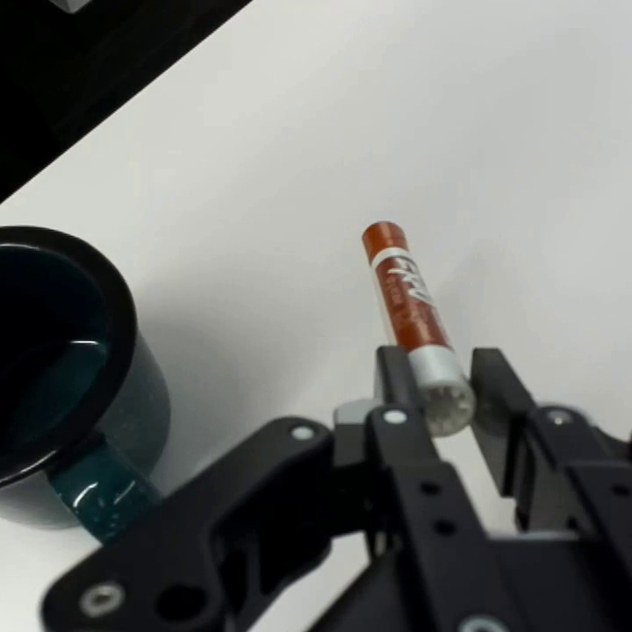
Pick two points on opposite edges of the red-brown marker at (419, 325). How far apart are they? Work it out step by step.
Actual span ≈ 1.6 cm
Endpoints: (391, 337), (439, 318)
Span in pixels = √((439 - 391)² + (337 - 318)²) = 52 px
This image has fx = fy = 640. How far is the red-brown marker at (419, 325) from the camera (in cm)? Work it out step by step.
Depth = focal length · actual span / span in pixels = 640 · 1.6 / 52 = 19.7 cm
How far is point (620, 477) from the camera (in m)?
0.100
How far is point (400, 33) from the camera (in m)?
0.431
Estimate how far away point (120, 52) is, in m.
1.492
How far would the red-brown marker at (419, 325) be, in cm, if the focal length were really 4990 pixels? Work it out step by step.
Depth = focal length · actual span / span in pixels = 4990 · 1.6 / 52 = 153.5 cm
